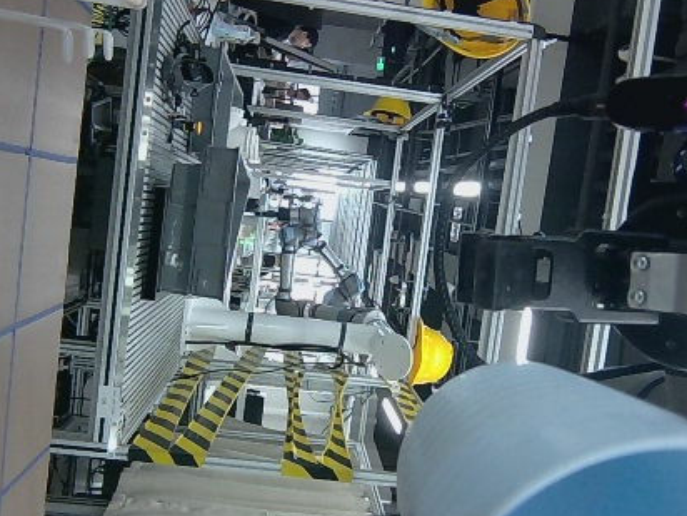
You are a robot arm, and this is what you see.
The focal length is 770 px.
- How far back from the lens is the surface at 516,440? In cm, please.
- Approximately 13 centimetres.
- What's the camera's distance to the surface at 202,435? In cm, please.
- Approximately 209 centimetres.
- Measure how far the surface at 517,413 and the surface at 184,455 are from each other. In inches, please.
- Approximately 75 inches.
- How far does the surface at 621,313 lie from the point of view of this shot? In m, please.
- Approximately 0.28 metres.
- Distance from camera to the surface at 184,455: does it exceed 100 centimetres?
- Yep.
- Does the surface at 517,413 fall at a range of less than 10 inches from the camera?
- Yep.
